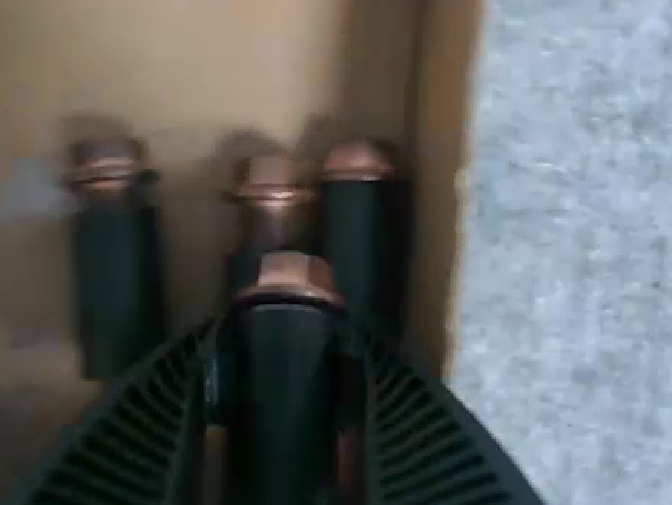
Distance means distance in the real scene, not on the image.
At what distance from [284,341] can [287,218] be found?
0.133 feet

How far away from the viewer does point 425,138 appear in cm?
15.4

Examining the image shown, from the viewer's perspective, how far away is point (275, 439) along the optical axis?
0.121 metres

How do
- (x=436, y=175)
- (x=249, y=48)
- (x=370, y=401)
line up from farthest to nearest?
(x=249, y=48), (x=436, y=175), (x=370, y=401)

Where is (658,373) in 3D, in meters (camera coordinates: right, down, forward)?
(0.075, 0.028, 0.166)

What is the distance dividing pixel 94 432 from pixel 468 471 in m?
0.049

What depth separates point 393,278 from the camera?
0.156 metres

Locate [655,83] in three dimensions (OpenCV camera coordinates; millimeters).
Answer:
(79, -42, 171)

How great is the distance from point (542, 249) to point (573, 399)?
0.035 m

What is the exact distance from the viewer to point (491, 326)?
0.163m

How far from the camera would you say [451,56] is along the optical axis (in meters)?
0.142

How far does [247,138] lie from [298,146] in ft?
0.040

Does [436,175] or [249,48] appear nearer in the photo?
[436,175]

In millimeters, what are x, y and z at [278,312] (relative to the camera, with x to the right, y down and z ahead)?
(-10, 10, 119)

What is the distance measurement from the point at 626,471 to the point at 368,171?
0.293 ft

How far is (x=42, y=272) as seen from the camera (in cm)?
15.7

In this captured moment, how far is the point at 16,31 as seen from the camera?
0.524 ft

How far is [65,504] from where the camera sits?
0.081m

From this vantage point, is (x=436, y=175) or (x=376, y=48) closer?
(x=436, y=175)

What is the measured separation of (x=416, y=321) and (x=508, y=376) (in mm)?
30

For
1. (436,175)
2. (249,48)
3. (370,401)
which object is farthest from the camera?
(249,48)

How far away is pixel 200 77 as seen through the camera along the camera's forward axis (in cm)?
16.2
